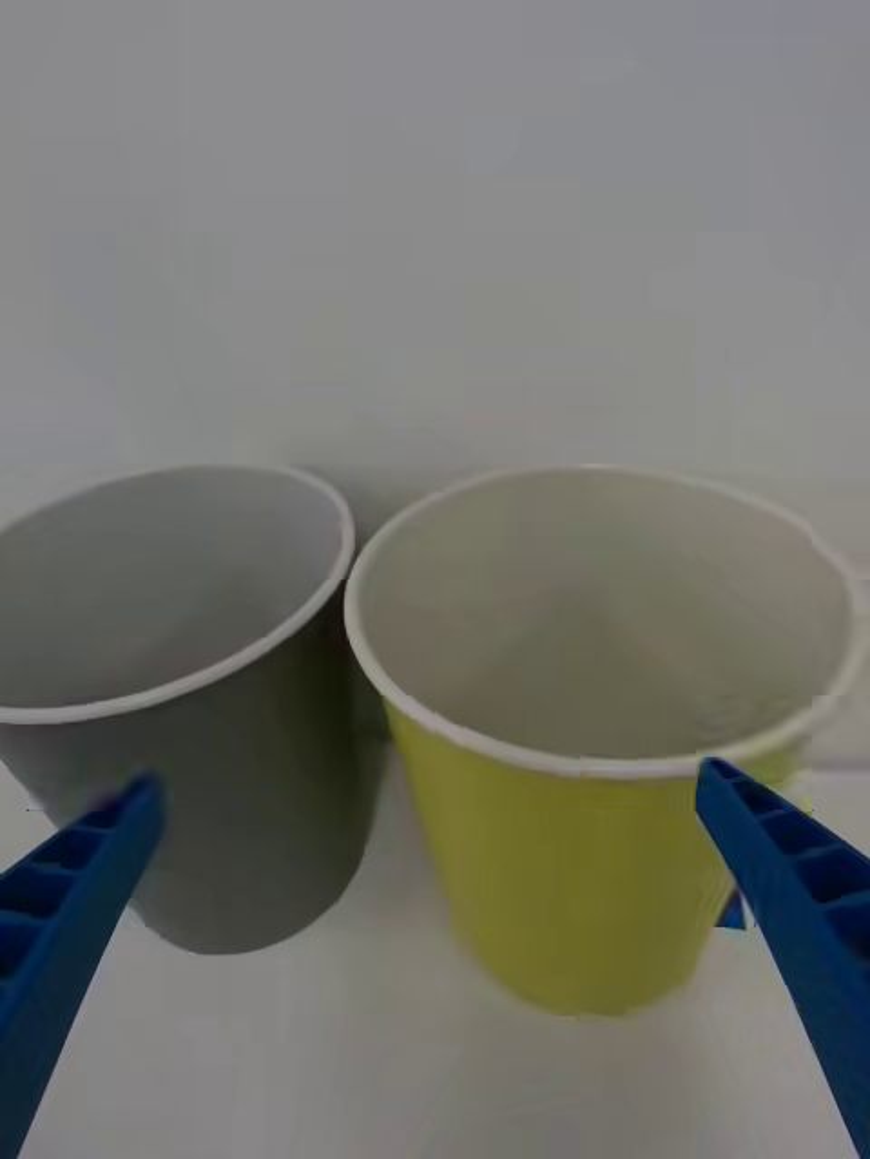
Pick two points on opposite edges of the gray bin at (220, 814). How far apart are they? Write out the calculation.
Actual size ≈ 27.9 cm
Opposite edges: (163, 471), (203, 953)
Apparent size = √((203 - 163)² + (953 - 471)²) = 484 px
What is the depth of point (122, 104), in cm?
33.0
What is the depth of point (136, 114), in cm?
33.2
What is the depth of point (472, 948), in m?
0.392
